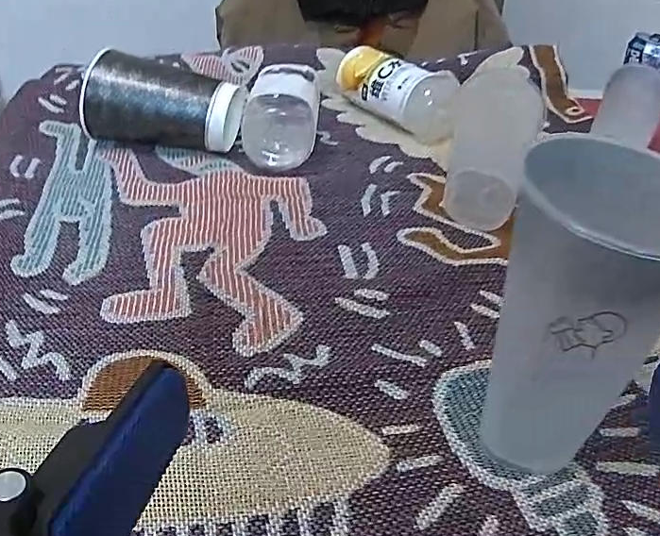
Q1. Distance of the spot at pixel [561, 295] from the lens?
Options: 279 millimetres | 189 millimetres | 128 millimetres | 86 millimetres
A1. 189 millimetres

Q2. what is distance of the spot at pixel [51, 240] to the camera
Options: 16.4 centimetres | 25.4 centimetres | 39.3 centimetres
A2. 39.3 centimetres

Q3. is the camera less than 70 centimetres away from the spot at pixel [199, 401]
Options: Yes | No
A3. Yes

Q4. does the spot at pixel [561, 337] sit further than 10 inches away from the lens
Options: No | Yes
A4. No

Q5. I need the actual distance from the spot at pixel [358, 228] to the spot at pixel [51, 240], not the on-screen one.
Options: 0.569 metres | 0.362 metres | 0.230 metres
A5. 0.230 metres

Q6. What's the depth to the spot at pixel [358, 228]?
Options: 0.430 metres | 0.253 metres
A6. 0.430 metres

